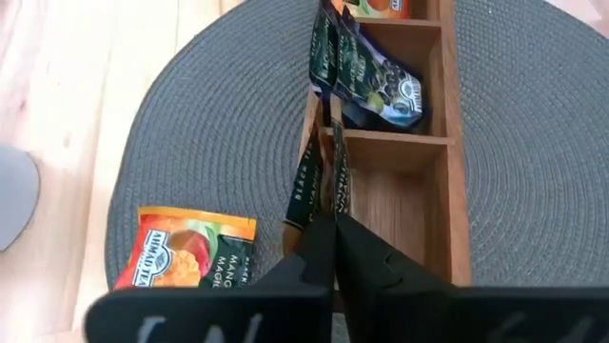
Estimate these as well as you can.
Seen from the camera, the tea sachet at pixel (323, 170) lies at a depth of 12.3 centimetres.
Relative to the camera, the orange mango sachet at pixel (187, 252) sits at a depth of 17.8 centimetres.
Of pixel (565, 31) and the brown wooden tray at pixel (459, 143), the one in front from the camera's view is the brown wooden tray at pixel (459, 143).
